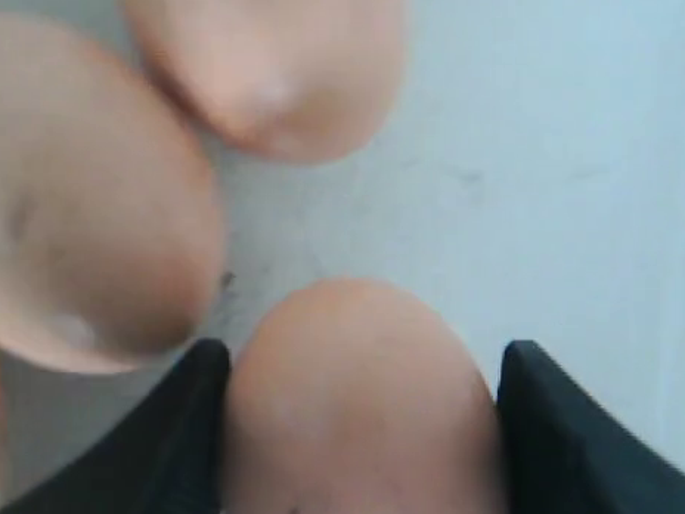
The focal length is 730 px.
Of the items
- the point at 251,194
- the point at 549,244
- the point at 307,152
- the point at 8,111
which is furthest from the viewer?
the point at 549,244

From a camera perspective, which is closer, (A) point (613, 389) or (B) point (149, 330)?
(B) point (149, 330)

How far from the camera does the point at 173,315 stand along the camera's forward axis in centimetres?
10.4

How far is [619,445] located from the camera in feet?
0.281

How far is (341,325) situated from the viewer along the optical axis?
0.339 feet

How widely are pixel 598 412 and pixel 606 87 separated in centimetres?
9.9

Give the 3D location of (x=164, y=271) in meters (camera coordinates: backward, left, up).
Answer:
(-0.100, 0.024, -0.002)

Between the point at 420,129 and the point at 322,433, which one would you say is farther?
the point at 420,129

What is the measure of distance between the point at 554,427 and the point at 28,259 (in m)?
0.068

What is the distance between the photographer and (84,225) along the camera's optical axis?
9.4 cm

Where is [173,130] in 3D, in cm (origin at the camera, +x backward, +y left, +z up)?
(-10.2, 2.4, 1.8)

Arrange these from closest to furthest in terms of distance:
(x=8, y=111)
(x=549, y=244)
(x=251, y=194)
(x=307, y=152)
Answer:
(x=8, y=111) < (x=307, y=152) < (x=251, y=194) < (x=549, y=244)

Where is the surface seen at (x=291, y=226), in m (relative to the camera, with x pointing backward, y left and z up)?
(-0.152, 0.011, 0.006)

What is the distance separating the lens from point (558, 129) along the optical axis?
0.542ft

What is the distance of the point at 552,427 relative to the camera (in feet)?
0.296

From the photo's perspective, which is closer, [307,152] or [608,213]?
[307,152]

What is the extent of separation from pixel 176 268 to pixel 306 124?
28 millimetres

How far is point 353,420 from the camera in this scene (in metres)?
0.096

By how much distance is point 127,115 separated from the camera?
0.097 metres

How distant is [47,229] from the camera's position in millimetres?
93

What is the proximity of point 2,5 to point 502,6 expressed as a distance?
0.100m

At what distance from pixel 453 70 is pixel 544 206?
1.52 inches
